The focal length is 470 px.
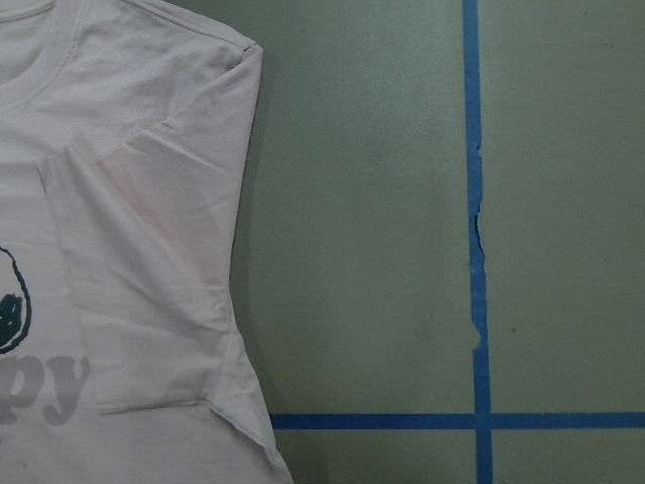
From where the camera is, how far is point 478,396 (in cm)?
29.6

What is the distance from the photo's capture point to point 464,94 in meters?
0.312

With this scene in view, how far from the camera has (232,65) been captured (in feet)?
1.057

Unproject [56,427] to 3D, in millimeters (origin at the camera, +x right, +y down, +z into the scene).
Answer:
(-173, 121, 306)

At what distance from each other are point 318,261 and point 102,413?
0.561 ft

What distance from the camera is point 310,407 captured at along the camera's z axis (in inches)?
11.84

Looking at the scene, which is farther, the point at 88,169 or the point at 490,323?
the point at 88,169

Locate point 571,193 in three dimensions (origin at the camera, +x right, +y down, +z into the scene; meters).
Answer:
(0.161, -0.032, 0.303)

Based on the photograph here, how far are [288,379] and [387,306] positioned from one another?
8.0cm

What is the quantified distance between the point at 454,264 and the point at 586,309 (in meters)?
0.087

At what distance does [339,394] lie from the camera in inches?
11.82

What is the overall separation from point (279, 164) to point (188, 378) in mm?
152

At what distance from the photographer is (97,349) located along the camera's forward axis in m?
0.307

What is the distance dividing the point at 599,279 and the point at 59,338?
353 mm

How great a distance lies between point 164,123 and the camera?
1.055ft

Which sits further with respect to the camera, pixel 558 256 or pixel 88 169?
pixel 88 169

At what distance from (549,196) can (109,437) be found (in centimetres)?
32.5

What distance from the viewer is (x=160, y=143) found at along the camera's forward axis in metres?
0.320

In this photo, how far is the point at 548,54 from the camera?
0.311 meters

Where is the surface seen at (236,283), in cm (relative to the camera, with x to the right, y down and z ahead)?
(-5.7, 2.8, 31.0)
